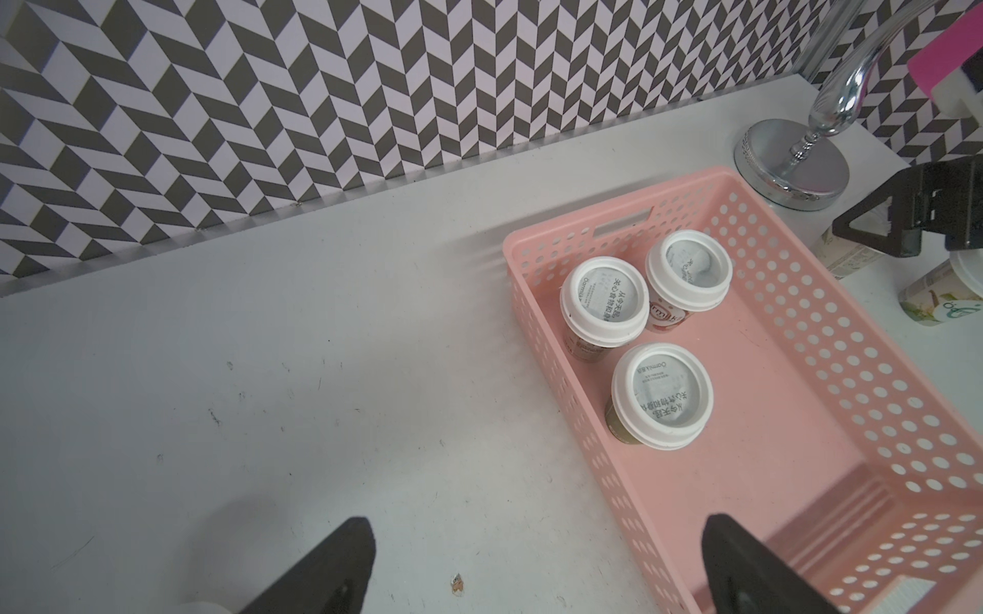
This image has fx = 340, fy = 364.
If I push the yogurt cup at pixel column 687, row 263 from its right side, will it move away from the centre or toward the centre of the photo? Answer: Toward the centre.
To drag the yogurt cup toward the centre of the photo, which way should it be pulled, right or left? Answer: Left.
